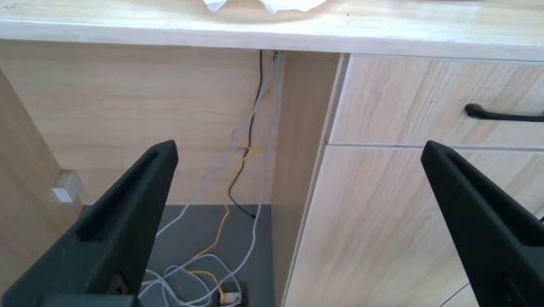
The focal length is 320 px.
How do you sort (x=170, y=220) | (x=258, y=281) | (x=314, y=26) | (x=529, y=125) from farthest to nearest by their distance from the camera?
1. (x=170, y=220)
2. (x=258, y=281)
3. (x=529, y=125)
4. (x=314, y=26)

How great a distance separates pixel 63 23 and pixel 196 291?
986 mm

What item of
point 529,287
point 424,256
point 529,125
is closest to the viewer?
point 529,287

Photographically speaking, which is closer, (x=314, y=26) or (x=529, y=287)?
(x=529, y=287)

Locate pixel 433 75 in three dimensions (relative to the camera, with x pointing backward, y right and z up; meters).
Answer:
(-0.357, 0.181, 0.087)

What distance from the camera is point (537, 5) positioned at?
1.357 ft

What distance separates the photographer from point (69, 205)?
3.807 ft

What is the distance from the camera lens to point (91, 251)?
0.08 m

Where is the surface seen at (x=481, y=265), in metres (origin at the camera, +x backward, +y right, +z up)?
(-0.091, 0.062, -0.033)

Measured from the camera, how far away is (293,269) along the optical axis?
687mm

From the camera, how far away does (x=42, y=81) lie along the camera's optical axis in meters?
0.90

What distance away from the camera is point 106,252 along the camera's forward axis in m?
0.08

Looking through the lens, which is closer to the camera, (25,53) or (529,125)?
(529,125)

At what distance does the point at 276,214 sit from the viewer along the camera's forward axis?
3.423 feet

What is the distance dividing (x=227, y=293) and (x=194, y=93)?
0.67 meters

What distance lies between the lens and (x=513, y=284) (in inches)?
3.07

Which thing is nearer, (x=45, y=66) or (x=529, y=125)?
(x=529, y=125)

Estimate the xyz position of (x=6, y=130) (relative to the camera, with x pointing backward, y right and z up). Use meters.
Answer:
(-0.875, -0.723, 0.063)

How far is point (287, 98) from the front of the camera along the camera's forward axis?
0.76 metres

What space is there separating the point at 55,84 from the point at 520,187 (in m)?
1.13

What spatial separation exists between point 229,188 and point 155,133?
35.4 centimetres

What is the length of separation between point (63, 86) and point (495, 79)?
39.88 inches

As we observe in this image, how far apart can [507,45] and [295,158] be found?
395 millimetres
